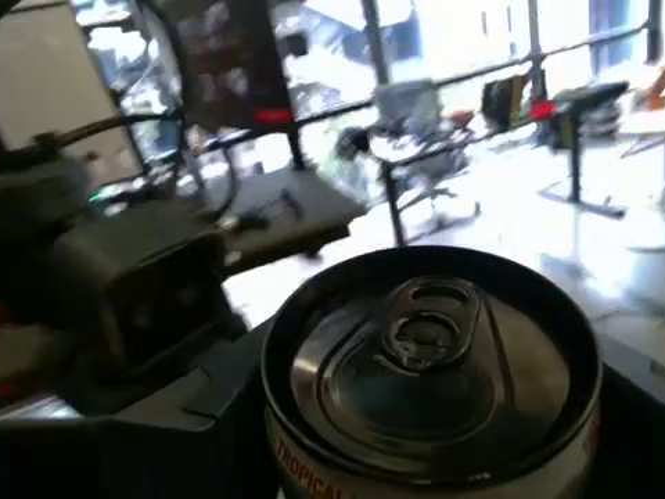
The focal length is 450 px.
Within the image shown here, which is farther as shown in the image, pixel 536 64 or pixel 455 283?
pixel 536 64

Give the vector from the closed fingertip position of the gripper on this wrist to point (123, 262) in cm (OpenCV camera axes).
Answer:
(-8.9, -1.4, 4.8)

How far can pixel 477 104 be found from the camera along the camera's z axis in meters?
2.52

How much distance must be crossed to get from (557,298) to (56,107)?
8.989 ft

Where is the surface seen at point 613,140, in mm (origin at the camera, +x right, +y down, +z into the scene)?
(2477, -962, 3746)

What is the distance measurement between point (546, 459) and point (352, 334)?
0.04 meters

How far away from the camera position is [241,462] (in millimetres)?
64

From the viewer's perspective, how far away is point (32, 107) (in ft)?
7.45

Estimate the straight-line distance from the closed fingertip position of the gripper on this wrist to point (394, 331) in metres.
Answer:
0.03

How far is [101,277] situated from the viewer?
0.500 ft

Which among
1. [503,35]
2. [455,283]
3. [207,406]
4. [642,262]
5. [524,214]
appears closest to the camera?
[207,406]

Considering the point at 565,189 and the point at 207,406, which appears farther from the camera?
the point at 565,189

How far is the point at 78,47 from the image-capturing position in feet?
7.70

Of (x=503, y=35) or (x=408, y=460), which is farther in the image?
(x=503, y=35)

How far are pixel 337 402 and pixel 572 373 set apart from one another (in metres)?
0.04

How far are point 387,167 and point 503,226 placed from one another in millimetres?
1176

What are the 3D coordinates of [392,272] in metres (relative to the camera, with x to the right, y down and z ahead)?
(0.013, 0.005, 0.095)

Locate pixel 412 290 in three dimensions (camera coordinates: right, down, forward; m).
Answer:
(0.015, 0.008, 0.085)

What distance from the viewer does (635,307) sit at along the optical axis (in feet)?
6.25

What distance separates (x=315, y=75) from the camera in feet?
10.53

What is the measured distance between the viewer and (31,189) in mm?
182

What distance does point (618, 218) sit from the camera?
8.704 feet

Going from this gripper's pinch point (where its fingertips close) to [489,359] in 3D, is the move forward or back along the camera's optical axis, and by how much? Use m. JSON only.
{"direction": "back", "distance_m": 0.034}

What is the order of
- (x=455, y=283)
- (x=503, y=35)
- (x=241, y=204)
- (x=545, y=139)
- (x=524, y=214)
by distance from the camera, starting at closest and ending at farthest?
(x=455, y=283) → (x=241, y=204) → (x=524, y=214) → (x=503, y=35) → (x=545, y=139)

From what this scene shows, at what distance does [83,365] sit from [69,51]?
104.34 inches

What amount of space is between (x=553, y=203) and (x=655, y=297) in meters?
1.31

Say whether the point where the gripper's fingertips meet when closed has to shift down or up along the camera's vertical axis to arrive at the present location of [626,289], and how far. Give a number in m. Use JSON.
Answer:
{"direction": "down", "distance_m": 0.172}
